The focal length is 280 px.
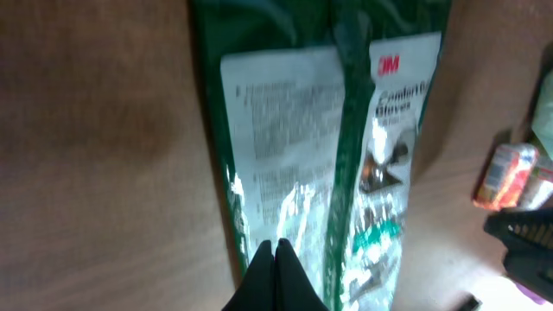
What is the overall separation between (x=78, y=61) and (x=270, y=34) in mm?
60

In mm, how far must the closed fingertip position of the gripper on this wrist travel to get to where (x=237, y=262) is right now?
55

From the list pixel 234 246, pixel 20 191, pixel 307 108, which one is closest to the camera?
pixel 20 191

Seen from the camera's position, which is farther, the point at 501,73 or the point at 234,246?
the point at 501,73

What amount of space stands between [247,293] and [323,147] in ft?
0.259

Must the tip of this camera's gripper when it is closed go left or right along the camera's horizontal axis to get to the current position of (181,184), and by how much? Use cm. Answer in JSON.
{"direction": "left", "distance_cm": 3.7}

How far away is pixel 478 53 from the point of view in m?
0.211

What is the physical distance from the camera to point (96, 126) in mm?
87

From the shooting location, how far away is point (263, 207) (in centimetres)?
12.5

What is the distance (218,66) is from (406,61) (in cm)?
9.6

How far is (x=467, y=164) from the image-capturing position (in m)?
0.280

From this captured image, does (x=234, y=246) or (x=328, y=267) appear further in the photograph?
(x=328, y=267)

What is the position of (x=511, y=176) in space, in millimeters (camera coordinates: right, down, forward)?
(262, 23, 312)

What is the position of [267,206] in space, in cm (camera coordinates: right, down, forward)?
(-0.5, 2.2, 12.5)

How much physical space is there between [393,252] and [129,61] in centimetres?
20.4

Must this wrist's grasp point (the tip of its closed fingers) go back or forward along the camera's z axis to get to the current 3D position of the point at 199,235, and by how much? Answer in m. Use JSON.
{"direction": "forward", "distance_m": 0.029}

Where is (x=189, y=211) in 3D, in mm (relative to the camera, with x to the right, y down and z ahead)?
(-37, 23, 117)

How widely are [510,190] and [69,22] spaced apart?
1.369ft

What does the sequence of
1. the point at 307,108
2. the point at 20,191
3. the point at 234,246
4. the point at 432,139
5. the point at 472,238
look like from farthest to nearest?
the point at 472,238 > the point at 432,139 > the point at 234,246 > the point at 307,108 > the point at 20,191

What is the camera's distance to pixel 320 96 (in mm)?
118

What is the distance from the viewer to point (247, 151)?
112mm

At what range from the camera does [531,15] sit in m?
0.240

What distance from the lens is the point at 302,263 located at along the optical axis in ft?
0.501

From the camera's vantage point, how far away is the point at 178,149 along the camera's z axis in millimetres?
105

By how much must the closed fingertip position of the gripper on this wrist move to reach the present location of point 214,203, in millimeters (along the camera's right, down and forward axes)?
(-27, -13, 27)

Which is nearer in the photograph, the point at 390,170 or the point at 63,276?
the point at 63,276
